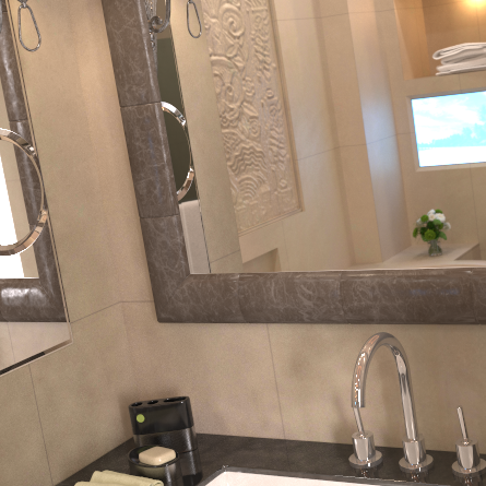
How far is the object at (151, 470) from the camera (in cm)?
182.5
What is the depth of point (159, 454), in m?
1.796
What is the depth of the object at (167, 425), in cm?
191.8
